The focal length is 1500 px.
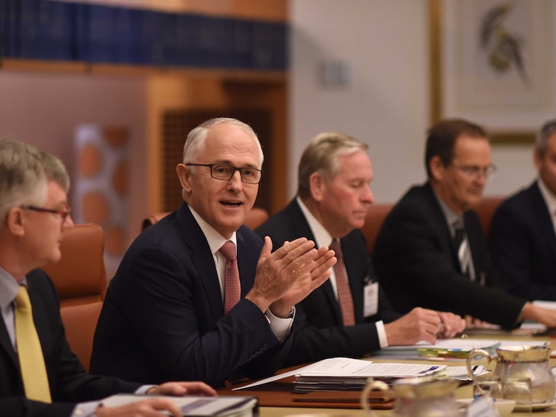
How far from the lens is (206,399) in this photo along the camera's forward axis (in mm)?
3055

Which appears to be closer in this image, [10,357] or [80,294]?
[10,357]

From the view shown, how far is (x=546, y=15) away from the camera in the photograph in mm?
10622

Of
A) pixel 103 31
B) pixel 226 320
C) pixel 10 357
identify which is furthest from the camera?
pixel 103 31

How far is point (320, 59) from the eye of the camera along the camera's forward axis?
11524mm

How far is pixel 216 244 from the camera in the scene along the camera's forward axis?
164 inches

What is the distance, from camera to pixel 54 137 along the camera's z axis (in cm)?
1373

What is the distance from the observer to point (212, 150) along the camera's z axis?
4218mm

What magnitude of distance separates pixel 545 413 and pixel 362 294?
6.96ft

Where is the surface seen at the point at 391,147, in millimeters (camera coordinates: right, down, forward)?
(855, -460, 11312)

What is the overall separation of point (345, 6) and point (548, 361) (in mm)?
8104

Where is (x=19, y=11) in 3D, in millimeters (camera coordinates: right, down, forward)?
(-1689, -1290, 9776)

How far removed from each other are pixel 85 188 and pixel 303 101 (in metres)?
3.49

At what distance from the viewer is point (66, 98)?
45.5 ft

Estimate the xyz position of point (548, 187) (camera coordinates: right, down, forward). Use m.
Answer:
(1.36, -0.11, 7.52)

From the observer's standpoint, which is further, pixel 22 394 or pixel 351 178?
pixel 351 178

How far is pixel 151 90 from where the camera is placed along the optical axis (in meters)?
14.6

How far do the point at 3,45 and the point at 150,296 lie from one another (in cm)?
621

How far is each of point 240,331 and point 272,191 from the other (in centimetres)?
896

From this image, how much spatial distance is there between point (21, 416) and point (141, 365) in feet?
3.00

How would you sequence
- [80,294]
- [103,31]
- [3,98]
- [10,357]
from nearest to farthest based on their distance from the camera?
1. [10,357]
2. [80,294]
3. [103,31]
4. [3,98]

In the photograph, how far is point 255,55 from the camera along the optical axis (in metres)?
12.0

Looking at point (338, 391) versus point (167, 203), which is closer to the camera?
point (338, 391)
